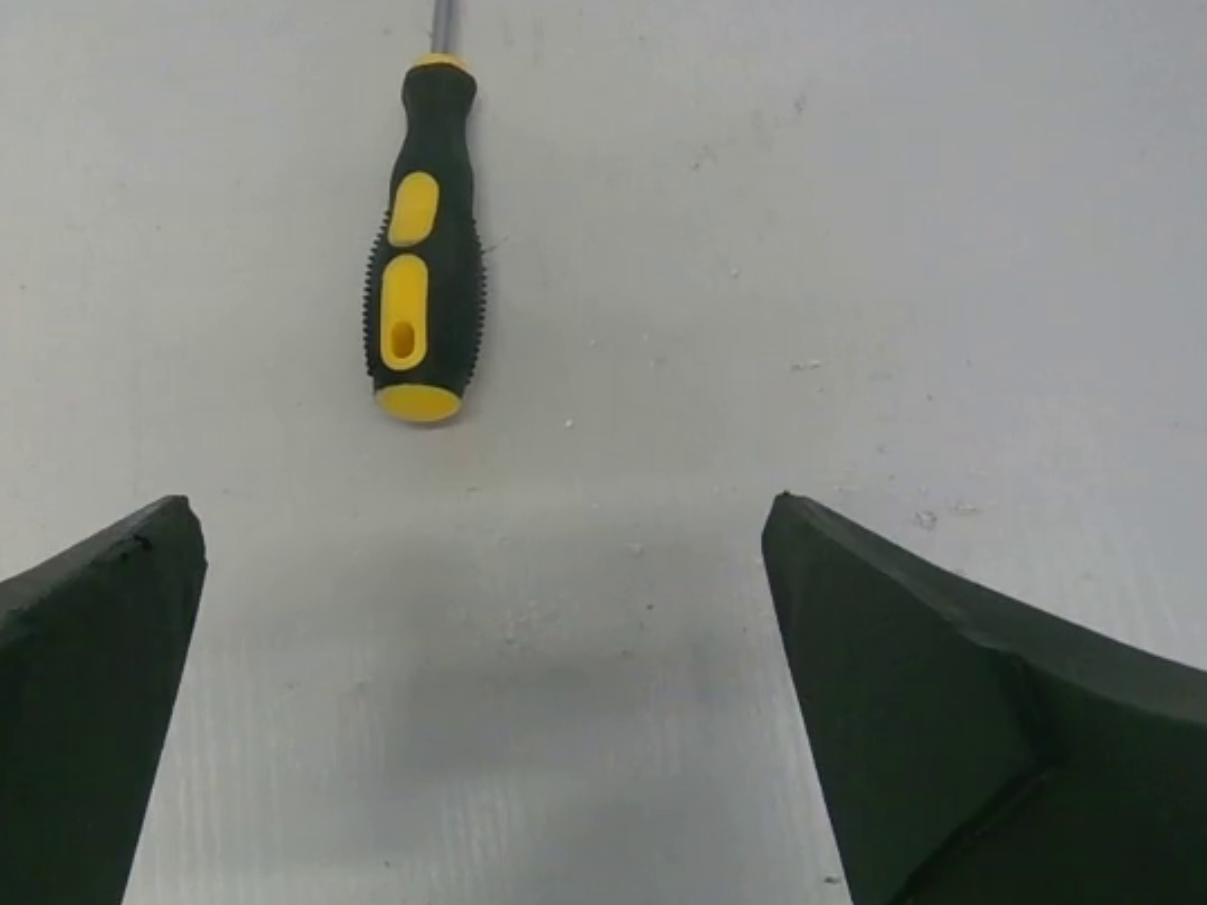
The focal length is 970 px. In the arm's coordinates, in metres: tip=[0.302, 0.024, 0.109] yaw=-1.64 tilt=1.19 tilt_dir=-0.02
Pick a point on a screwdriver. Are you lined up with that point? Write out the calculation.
Screwdriver: pixel (424, 267)
Spot straight below the gripper: (542, 591)
Gap right in the picture ≈ -0.024 m
Gap up in the picture ≈ 0.074 m
Picture right, in the arm's axes = (cos(yaw), sin(yaw)) = (cos(-1.64), sin(-1.64)) = (-0.069, -0.998)
Picture up, in the arm's axes = (-sin(yaw), cos(yaw)) = (0.998, -0.069)
Move = gap right * picture right + gap up * picture up = -0.024 * (-0.069, -0.998) + 0.074 * (0.998, -0.069) = (0.076, 0.019) m
Target = tip + move = (0.302, 0.024) + (0.076, 0.019) = (0.378, 0.043) m
Distance to move = sqrt(0.076^2 + 0.019^2) = 0.078 m
Lined up (within 0.02 m)? 0.078 >= 0.02, so no
